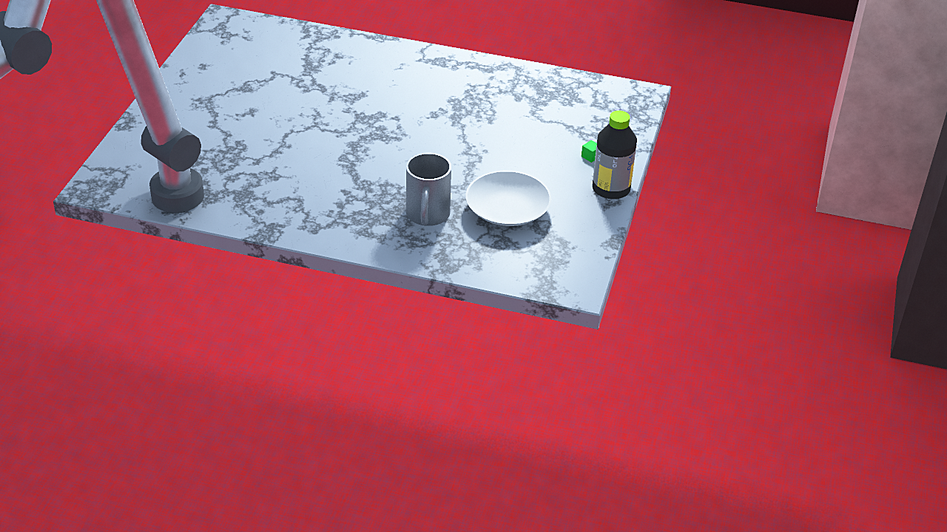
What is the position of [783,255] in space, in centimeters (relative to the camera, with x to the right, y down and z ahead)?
(74.4, -2.6, 352.6)

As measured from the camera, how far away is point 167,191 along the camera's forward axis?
2180mm

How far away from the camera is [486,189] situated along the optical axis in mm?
2249

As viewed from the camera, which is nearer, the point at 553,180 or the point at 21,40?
the point at 21,40

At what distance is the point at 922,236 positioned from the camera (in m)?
3.13

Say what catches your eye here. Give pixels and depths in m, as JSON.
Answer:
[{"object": "bottle", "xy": [615, 157], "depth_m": 2.205}]

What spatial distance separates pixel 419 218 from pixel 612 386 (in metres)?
1.11

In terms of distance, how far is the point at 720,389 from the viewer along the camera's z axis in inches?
125.22

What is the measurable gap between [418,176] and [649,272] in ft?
4.46

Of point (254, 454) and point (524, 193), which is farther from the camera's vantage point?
point (254, 454)

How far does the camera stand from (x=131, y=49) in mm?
1984

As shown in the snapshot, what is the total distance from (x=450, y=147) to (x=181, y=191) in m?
0.44

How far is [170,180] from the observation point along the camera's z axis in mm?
2174

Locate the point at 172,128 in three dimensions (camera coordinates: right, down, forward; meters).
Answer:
(-0.434, -0.197, 2.110)

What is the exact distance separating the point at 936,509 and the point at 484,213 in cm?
130.3

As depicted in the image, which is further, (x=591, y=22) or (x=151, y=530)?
(x=591, y=22)

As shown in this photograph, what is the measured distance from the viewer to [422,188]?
2149 millimetres

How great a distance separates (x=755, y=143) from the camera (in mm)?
3864
